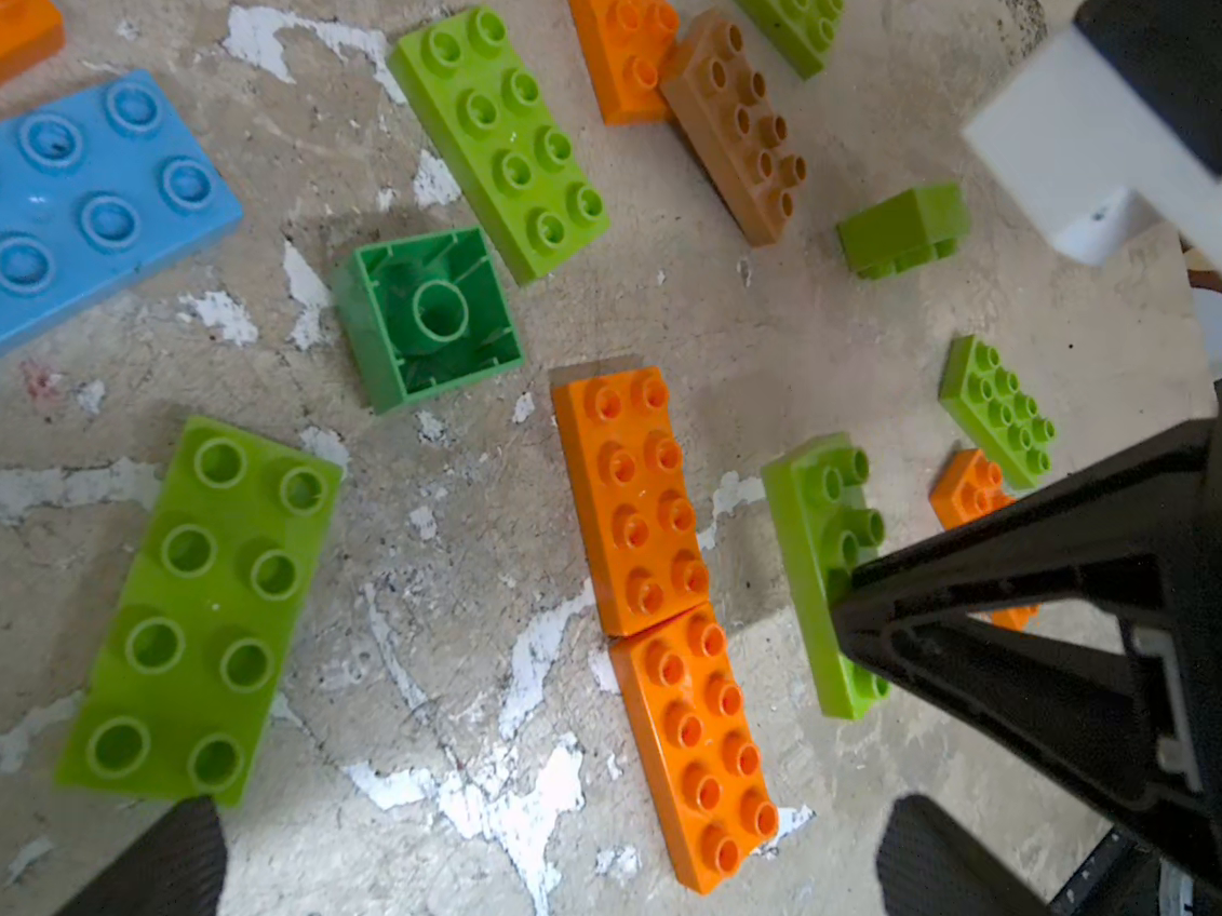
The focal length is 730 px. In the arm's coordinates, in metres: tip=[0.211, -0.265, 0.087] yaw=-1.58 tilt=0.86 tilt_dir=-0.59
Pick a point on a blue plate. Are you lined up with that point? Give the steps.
Blue plate: at (4, 226)
Going straight down, the gripper lands at: (369, 746)
Offset right in the image ~ -0.075 m
Offset up in the image ~ 0.089 m
Image right, in the arm's axes = (cos(yaw), sin(yaw)) = (cos(-1.58), sin(-1.58)) = (-0.009, -1.000)
Image up, in the arm's axes = (-sin(yaw), cos(yaw)) = (1.000, -0.009)
Move = offset right * image right + offset up * image up = -0.075 * (-0.009, -1.000) + 0.089 * (1.000, -0.009) = (0.090, 0.074) m
Goal = tip + move = (0.211, -0.265) + (0.090, 0.074) = (0.301, -0.191) m
Distance to move = sqrt(0.090**2 + 0.074**2) = 0.117 m
Lined up (within 0.02 m)? 0.117 >= 0.02, so no
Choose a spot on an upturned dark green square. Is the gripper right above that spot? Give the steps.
Upturned dark green square: at (433, 317)
Going straight down, the gripper lands at: (369, 746)
Offset right in the image ~ 0.004 m
Offset up in the image ~ 0.088 m
Image right, in the arm's axes = (cos(yaw), sin(yaw)) = (cos(-1.58), sin(-1.58)) = (-0.009, -1.000)
Image up, in the arm's axes = (-sin(yaw), cos(yaw)) = (1.000, -0.009)
Move = offset right * image right + offset up * image up = 0.004 * (-0.009, -1.000) + 0.088 * (1.000, -0.009) = (0.088, -0.005) m
Goal = tip + move = (0.211, -0.265) + (0.088, -0.005) = (0.299, -0.270) m
Distance to move = sqrt(0.088**2 + (-0.005)**2) = 0.088 m
Lined up (within 0.02 m)? 0.088 >= 0.02, so no
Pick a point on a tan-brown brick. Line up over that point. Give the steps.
Tan-brown brick: at (734, 124)
Going straight down, the gripper lands at: (369, 746)
Offset right in the image ~ 0.093 m
Offset up in the image ~ 0.160 m
Image right, in the arm's axes = (cos(yaw), sin(yaw)) = (cos(-1.58), sin(-1.58)) = (-0.009, -1.000)
Image up, in the arm's axes = (-sin(yaw), cos(yaw)) = (1.000, -0.009)
Move = offset right * image right + offset up * image up = 0.093 * (-0.009, -1.000) + 0.160 * (1.000, -0.009) = (0.159, -0.094) m
Goal = tip + move = (0.211, -0.265) + (0.159, -0.094) = (0.370, -0.359) m
Distance to move = sqrt(0.159**2 + (-0.094)**2) = 0.185 m
Lined up before moving (within 0.02 m)? 0.185 >= 0.02, so no
